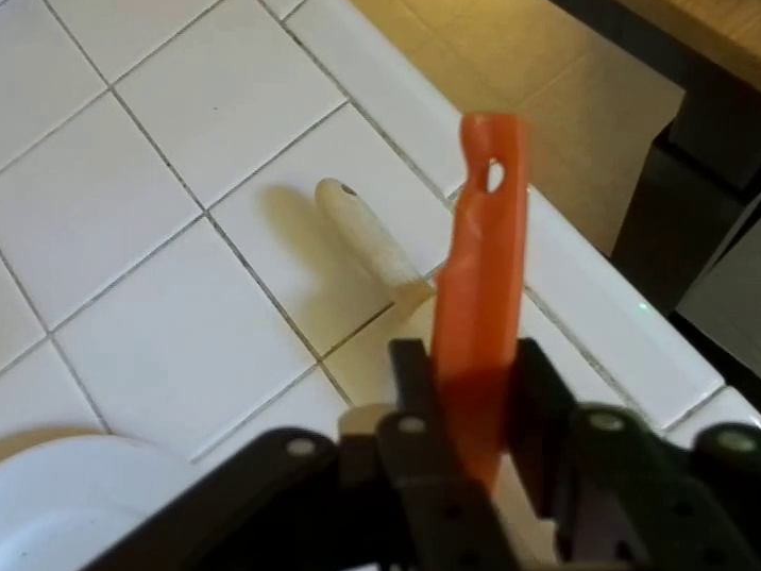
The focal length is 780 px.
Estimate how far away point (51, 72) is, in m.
0.498
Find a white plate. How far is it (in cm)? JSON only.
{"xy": [63, 497], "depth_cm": 39.3}
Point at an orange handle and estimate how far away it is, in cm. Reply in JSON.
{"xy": [484, 270], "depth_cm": 15.8}
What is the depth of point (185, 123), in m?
0.463
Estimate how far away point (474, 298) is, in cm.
15.8
